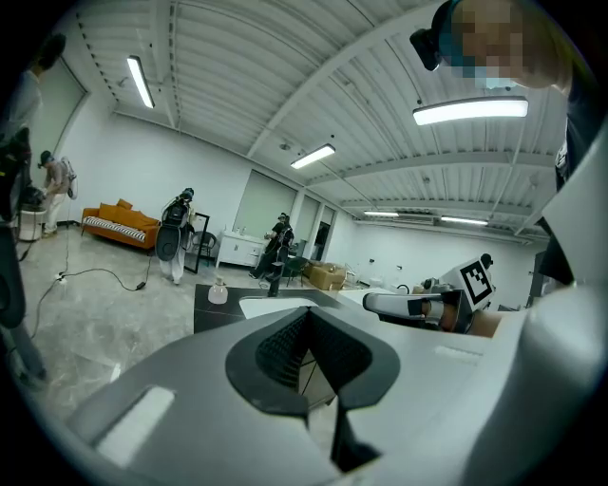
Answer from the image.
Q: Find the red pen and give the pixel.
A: no red pen visible
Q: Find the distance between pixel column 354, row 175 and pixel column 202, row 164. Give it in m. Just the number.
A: 3.42
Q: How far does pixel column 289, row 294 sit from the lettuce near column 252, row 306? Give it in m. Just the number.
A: not in view
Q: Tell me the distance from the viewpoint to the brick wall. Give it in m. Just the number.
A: no brick wall visible
